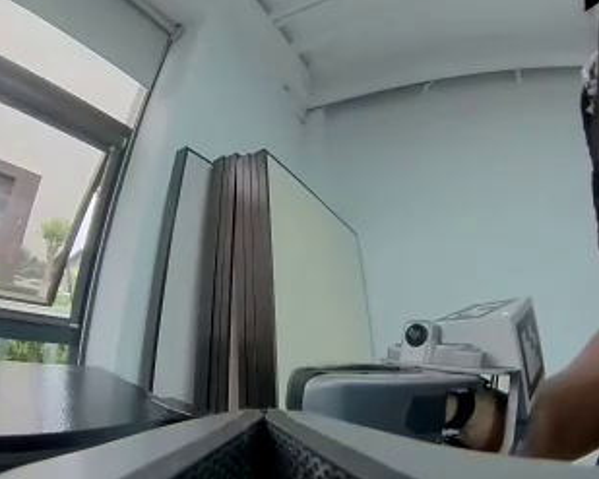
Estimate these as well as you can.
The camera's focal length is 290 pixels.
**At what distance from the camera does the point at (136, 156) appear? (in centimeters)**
Estimated at 105.4 centimeters.

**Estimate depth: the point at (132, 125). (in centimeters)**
The depth is 112.7 centimeters.

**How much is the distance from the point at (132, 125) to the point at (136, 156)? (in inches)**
7.7 inches

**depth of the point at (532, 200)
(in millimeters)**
I'd say 1275 millimeters.

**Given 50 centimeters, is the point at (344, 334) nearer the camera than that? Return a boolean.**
False

